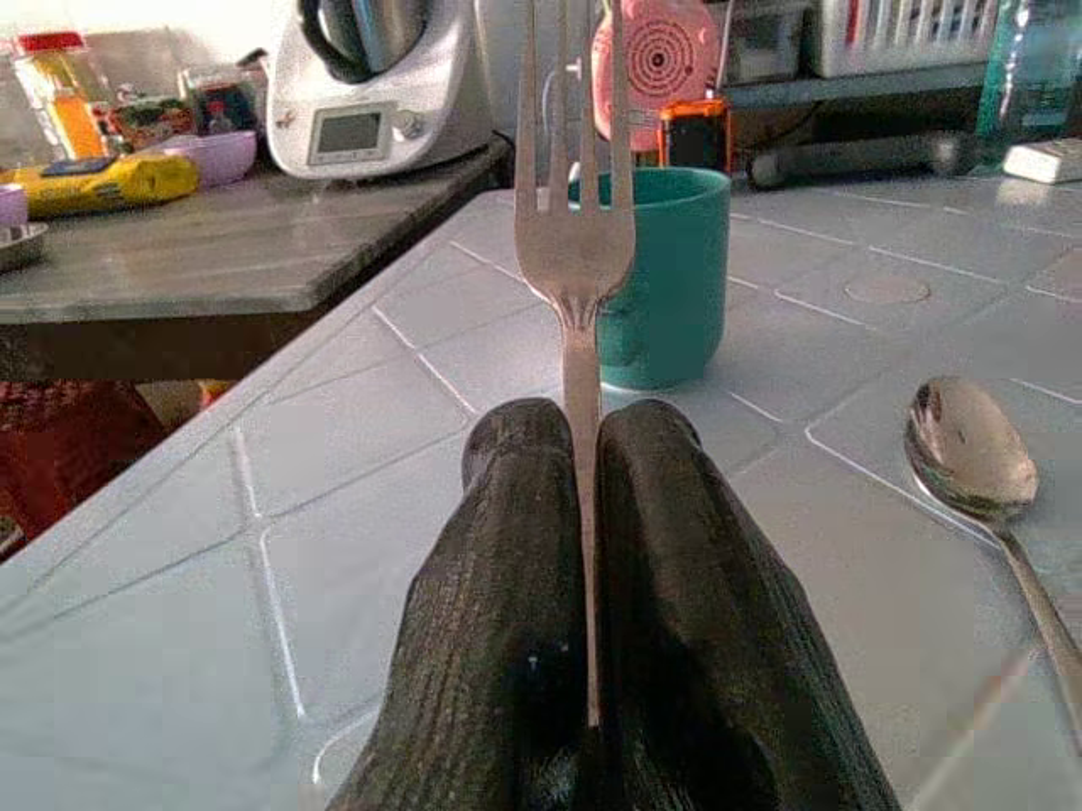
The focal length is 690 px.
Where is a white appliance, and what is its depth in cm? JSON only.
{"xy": [415, 117], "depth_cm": 83.0}
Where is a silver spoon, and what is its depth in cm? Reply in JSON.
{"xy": [967, 455], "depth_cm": 23.4}
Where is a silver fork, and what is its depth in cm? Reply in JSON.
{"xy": [577, 254], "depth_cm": 12.7}
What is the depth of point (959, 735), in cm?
16.1
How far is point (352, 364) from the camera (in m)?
0.392
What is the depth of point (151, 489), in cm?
29.6
